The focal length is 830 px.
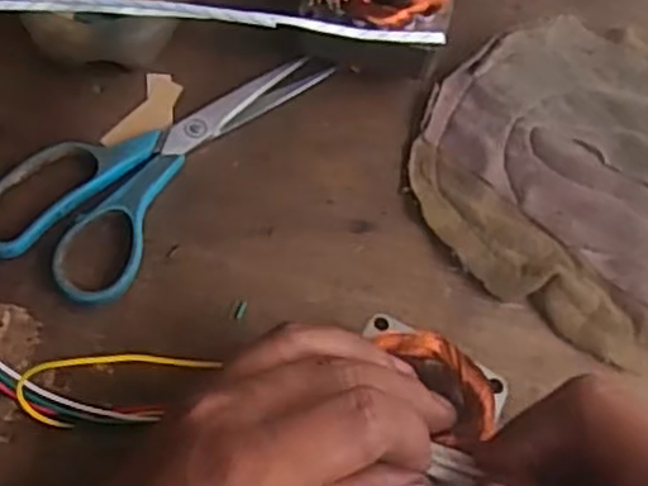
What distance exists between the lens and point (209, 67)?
439mm

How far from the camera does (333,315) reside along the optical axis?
0.396 m

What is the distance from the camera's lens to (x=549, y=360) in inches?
15.77

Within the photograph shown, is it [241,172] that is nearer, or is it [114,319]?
[114,319]

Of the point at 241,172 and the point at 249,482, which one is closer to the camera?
the point at 249,482

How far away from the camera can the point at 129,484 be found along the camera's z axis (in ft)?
0.972

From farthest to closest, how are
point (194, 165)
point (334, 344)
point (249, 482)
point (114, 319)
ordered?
point (194, 165), point (114, 319), point (334, 344), point (249, 482)

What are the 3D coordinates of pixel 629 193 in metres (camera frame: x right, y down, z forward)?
(0.142, -0.026, 0.435)

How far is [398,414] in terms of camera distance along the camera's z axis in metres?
0.284

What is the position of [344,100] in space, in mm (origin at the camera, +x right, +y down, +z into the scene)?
(10, -75, 442)

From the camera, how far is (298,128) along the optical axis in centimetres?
43.3

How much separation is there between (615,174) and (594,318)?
7.7 cm

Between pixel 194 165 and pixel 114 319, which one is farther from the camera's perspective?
pixel 194 165

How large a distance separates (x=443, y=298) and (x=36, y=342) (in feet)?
0.619

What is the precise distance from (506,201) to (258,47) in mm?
149

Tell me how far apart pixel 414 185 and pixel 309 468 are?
189mm

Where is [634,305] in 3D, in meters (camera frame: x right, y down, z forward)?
(0.134, 0.026, 0.411)

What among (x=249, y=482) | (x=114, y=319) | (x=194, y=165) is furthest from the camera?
(x=194, y=165)

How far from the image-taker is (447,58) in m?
0.461

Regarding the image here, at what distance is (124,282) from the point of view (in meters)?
0.378

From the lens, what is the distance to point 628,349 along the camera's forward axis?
0.406 metres

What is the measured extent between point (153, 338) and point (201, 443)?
0.108m

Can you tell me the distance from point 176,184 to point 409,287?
0.121m
